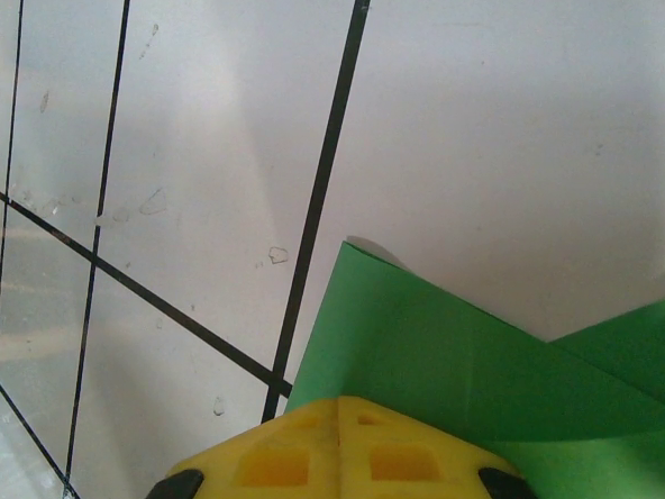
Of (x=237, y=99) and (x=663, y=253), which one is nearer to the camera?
(x=663, y=253)

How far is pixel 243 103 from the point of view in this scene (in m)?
0.115

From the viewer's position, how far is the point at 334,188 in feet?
0.318

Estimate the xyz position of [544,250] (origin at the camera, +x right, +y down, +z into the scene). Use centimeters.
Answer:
(3.4, 0.0, 7.2)

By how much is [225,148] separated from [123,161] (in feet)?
0.178

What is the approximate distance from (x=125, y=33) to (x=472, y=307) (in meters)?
0.146

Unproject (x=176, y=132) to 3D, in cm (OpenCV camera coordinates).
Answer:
(-4.6, -3.5, 13.2)

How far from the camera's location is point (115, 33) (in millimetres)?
154

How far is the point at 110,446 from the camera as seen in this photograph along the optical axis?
16.0 centimetres

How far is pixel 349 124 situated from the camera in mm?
94

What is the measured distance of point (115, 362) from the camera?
0.157 meters

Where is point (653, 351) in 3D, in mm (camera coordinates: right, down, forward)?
(46, 15, 63)

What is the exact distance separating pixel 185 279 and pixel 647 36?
117 mm

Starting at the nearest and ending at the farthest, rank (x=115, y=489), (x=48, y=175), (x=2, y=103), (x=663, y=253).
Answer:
(x=663, y=253) → (x=115, y=489) → (x=48, y=175) → (x=2, y=103)

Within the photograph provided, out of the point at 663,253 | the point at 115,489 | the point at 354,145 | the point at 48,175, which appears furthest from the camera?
the point at 48,175

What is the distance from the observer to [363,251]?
9.2cm

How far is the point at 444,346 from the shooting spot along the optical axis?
0.267 feet

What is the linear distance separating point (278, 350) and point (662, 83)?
8.9 centimetres

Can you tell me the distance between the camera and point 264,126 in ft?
0.360

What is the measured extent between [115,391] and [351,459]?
0.408 ft

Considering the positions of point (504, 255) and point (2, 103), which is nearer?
point (504, 255)

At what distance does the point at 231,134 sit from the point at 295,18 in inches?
1.28

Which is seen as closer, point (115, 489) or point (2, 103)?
point (115, 489)
